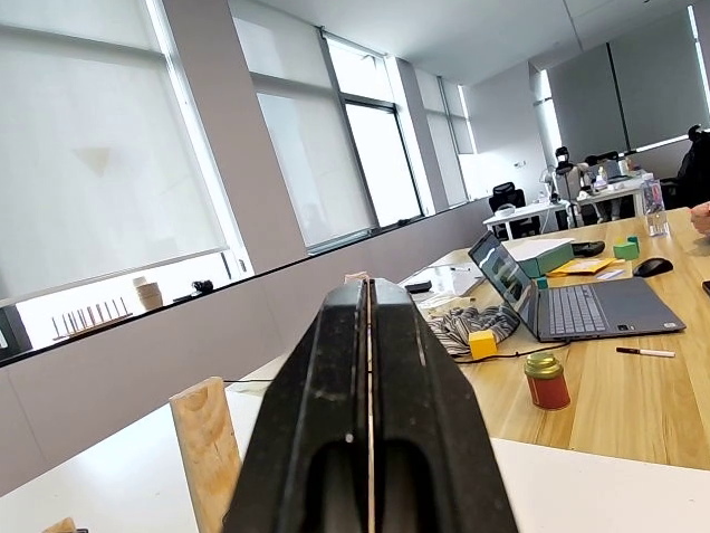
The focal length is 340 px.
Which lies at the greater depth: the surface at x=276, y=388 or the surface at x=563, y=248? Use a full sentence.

Of the surface at x=276, y=388 and the surface at x=563, y=248, the more distant from the viewpoint is the surface at x=563, y=248.

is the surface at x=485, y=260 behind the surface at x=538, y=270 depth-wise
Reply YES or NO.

NO

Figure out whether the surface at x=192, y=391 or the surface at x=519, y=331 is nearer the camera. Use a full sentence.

The surface at x=519, y=331 and the surface at x=192, y=391 differ in depth, and the closer of them is the surface at x=192, y=391.

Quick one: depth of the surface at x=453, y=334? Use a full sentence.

The range from the camera to the surface at x=453, y=334 is 78cm.

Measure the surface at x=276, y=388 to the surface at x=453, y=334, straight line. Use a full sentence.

The estimated distance from the surface at x=453, y=334 to the surface at x=276, y=388 is 77cm.

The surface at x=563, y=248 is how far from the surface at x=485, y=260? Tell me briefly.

The surface at x=485, y=260 and the surface at x=563, y=248 are 53cm apart.

